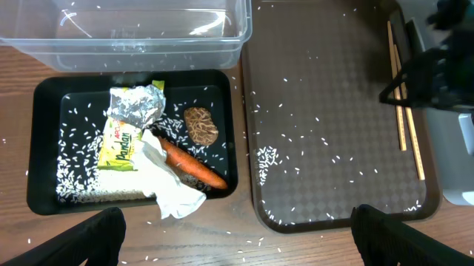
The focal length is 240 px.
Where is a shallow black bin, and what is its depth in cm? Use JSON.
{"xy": [44, 148], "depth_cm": 33.4}
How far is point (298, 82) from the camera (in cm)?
40.3
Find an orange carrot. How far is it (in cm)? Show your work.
Position in the image: (191, 166)
Edge pixels: (163, 149), (226, 188)
Size in the image = √((226 - 163)² + (188 - 149)²) = 74 px
Real size ≈ 10.4 cm
Distance = focal length × real size / size in the image = 240 × 10.4 / 74 = 33.7 cm
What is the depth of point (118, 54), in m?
0.32
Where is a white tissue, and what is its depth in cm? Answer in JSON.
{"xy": [167, 185], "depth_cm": 29.1}
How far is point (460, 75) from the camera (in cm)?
26.0
